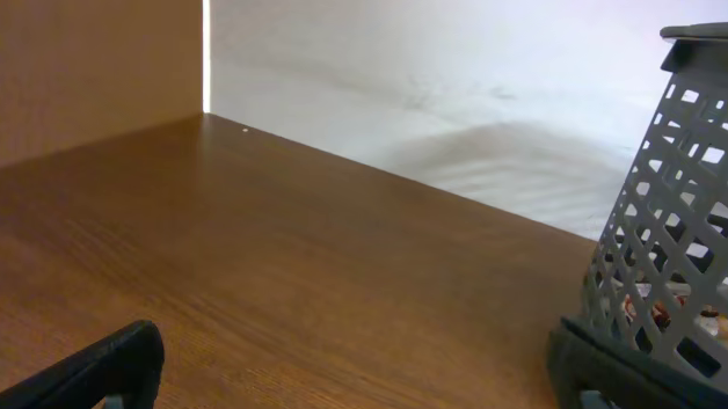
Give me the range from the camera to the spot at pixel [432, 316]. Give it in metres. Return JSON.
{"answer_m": 0.364}
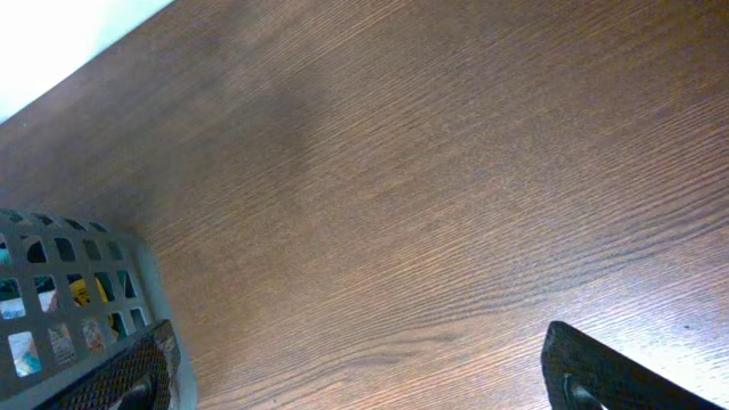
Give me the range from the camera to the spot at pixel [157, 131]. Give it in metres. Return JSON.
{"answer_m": 0.386}
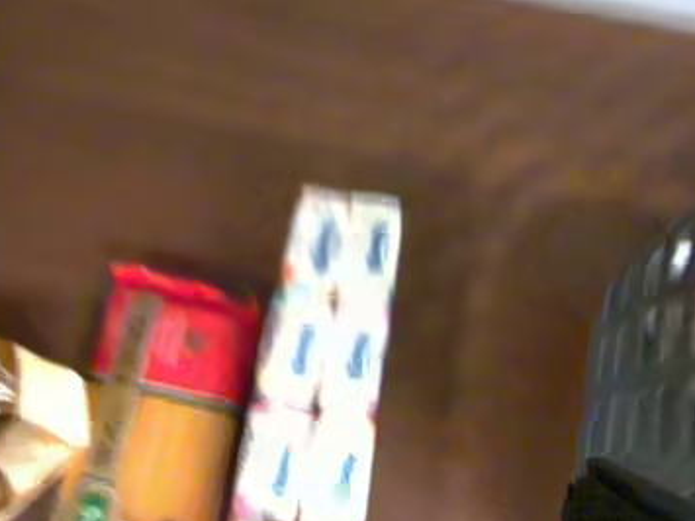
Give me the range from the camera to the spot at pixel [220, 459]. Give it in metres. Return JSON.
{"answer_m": 0.317}
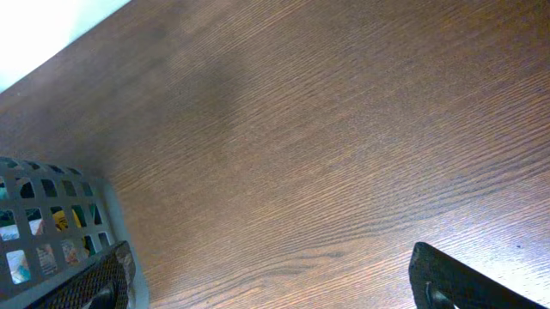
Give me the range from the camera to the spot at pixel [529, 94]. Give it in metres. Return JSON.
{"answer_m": 0.269}
